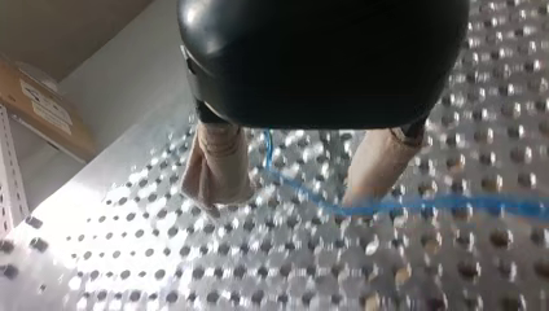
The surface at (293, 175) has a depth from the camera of 23.7 centimetres.
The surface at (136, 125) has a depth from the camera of 34.2 centimetres.
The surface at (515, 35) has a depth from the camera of 22.4 centimetres.
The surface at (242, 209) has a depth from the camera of 24.0 centimetres.
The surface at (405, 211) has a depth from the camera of 19.4 centimetres.
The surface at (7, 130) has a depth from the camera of 110.2 centimetres.
